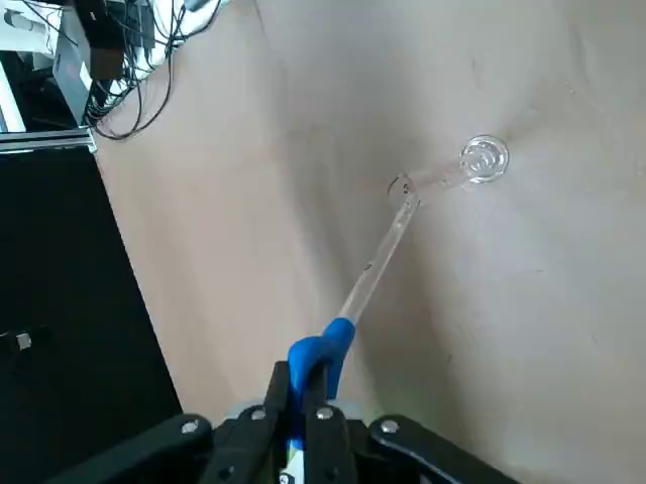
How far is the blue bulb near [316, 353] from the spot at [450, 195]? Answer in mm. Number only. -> 450
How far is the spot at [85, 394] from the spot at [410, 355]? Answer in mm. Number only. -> 1053
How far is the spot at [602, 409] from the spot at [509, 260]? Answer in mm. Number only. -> 221
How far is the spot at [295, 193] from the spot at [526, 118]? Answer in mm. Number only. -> 405
